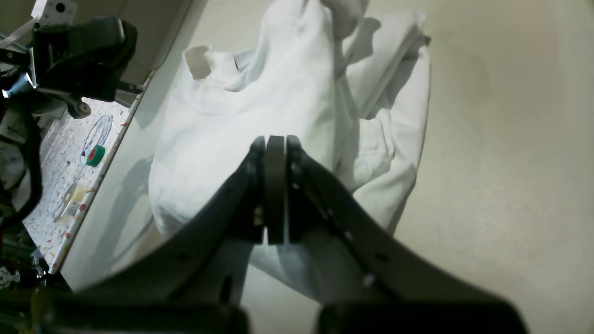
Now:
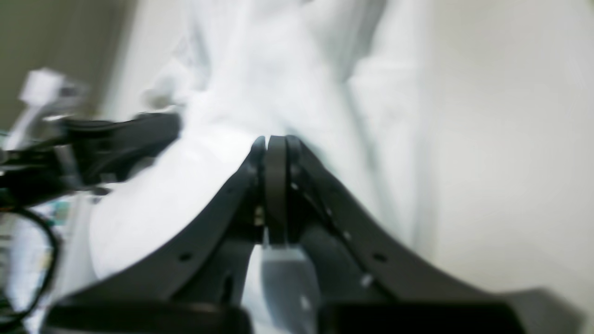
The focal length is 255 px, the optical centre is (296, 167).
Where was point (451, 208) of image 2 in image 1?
[447, 220]
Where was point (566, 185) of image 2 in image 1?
[526, 222]
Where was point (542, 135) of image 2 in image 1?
[521, 187]
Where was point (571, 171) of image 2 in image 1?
[532, 214]
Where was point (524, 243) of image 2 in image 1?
[489, 253]
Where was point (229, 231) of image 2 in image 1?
on the gripper
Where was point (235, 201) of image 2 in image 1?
on the gripper
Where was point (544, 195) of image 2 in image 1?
[511, 225]
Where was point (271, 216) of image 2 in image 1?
on the gripper
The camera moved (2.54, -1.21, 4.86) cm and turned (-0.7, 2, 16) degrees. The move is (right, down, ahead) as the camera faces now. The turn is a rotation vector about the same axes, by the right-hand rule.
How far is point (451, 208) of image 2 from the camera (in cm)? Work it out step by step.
Match in image 1: (447, 220)
Lens distortion: small
Without the rotation = (447, 220) rotated by (0.7, -2, -16) degrees = (443, 174)
Shift in y = 174 - 208 = -34 px
Pixels from centre = 174 - 167 = 7 px
Depth = (focal length · move down - pixels from centre · move ahead) / shift = (255 · (-1.21) - 7 · 4.86) / (-34) = (-308.55 - 34.02) / (-34) = -342.57 / (-34) = 10.1 cm
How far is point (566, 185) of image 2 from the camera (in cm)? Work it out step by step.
Match in image 1: (526, 222)
Lens distortion: small
Without the rotation = (526, 222) rotated by (0.7, -2, -16) degrees = (516, 155)
Shift in x = 516 - 566 = -50 px
Pixels from centre = 516 - 296 = 220 px
Depth = (focal length · move right - pixels from centre · move ahead) / shift = (255 · 2.54 - 220 · 4.86) / (-50) = (647.7 - 1069.2) / (-50) = -421.5 / (-50) = 8.4 cm
